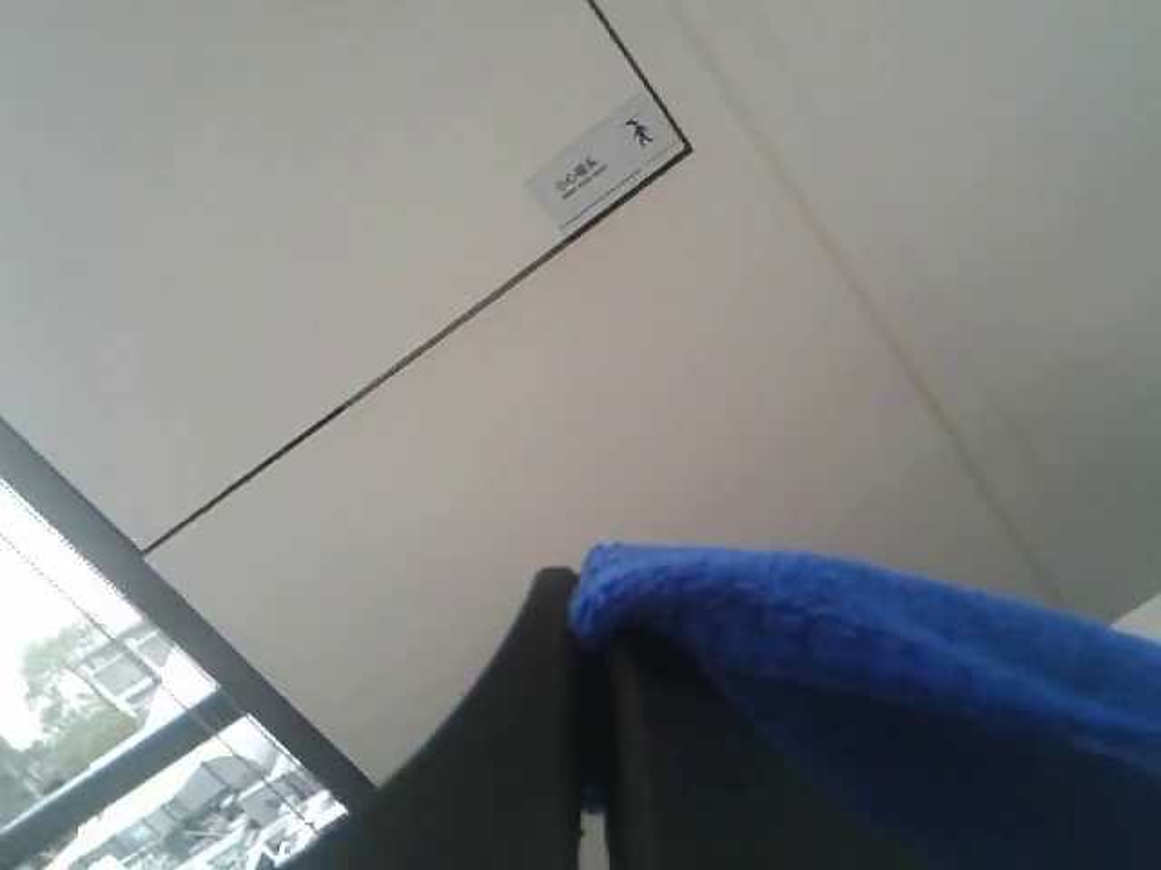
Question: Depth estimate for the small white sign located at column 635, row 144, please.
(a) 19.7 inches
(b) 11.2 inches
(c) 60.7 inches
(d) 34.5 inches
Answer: d

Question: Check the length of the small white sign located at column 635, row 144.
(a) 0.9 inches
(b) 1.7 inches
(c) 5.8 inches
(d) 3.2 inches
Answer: c

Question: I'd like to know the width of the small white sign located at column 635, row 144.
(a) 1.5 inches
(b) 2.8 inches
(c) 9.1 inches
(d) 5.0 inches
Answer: b

